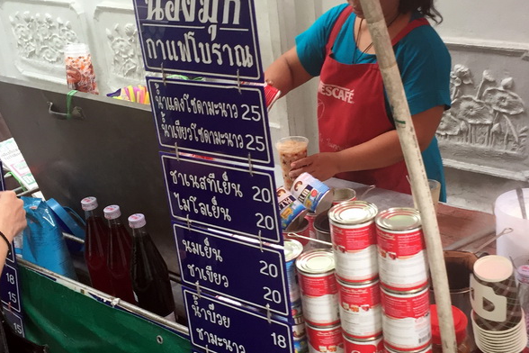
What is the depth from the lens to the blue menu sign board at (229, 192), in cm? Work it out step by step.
Opposite edges: (166, 189), (279, 207)
True size parallel to the image plane ≈ 18.9 cm
Apparent size = √((279 − 166)² + (207 − 189)²) = 114 px
Focal length ≈ 650 px
Depth = focal length × true size / apparent size = 650 × 18.9 / 114 = 107.8 cm
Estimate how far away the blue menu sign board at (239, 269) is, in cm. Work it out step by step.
Opposite edges: (174, 224), (289, 314)
True size parallel to the image plane ≈ 25.1 cm
Apparent size = √((289 − 174)² + (314 − 224)²) = 146 px
Depth = focal length × true size / apparent size = 650 × 25.1 / 146 = 111.7 cm
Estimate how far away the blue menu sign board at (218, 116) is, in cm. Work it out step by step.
Opposite edges: (153, 118), (269, 127)
True size parallel to the image plane ≈ 18.4 cm
Apparent size = √((269 − 153)² + (127 − 118)²) = 116 px
Depth = focal length × true size / apparent size = 650 × 18.4 / 116 = 103.1 cm
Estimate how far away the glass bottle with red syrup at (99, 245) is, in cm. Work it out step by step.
Opposite edges: (91, 196), (100, 291)
True size parallel to the image plane ≈ 23.5 cm
Apparent size = √((100 − 91)² + (291 − 196)²) = 95 px
Depth = focal length × true size / apparent size = 650 × 23.5 / 95 = 160.8 cm
